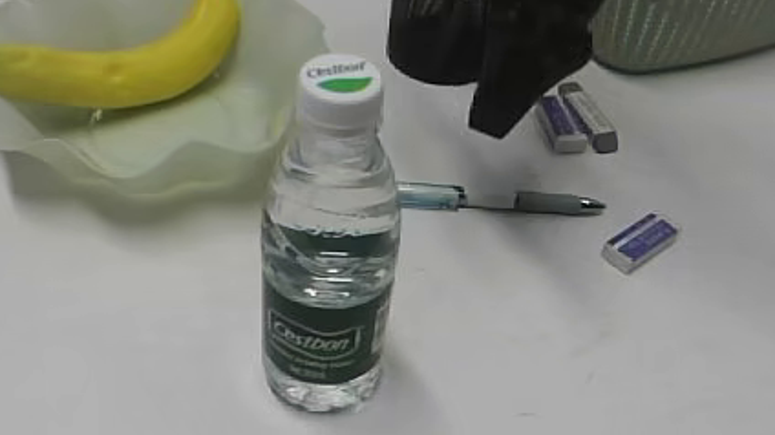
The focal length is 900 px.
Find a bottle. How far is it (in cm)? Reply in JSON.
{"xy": [326, 251], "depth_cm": 35.4}
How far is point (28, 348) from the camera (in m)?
0.446
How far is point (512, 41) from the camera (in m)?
0.436
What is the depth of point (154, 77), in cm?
55.8
